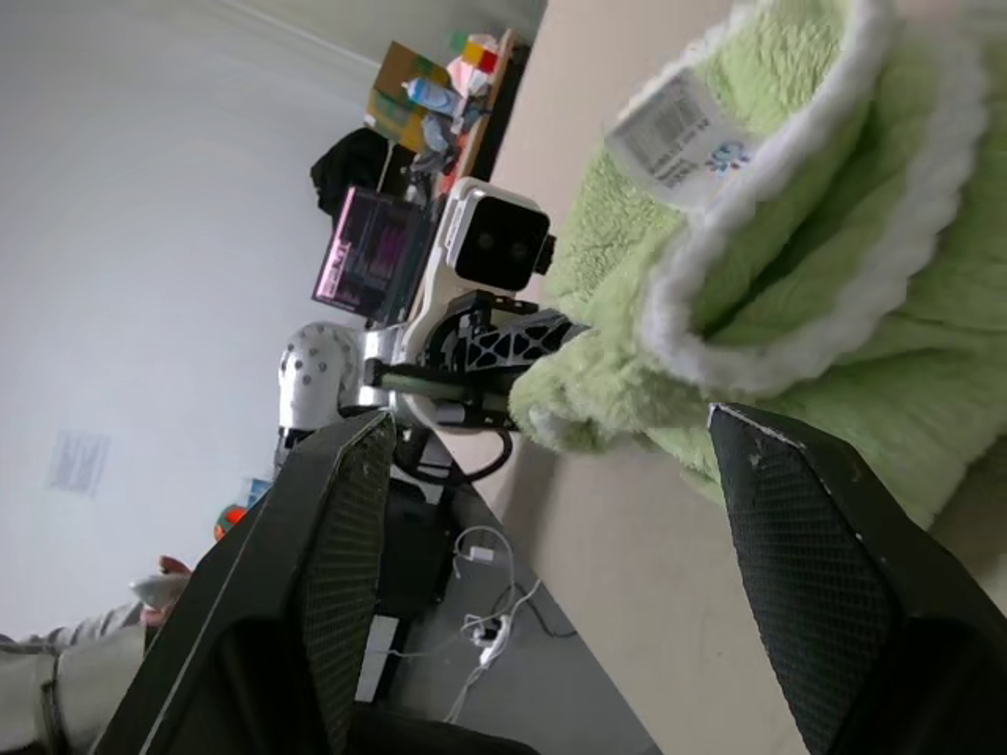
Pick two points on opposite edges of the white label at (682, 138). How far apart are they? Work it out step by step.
Physical size ≈ 3.0 cm
Edges: (637, 183), (718, 103)
Size in the image = √((718 − 637)² + (183 − 103)²) = 114 px
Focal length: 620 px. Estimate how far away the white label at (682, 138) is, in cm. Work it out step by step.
Depth = focal length × physical size / size in the image = 620 × 3.0 / 114 = 16.3 cm
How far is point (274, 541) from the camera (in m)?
0.064
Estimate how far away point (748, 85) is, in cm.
15.9
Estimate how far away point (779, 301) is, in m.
0.121
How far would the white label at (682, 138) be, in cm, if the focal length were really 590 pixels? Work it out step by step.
Depth = focal length × physical size / size in the image = 590 × 3.0 / 114 = 15.5 cm
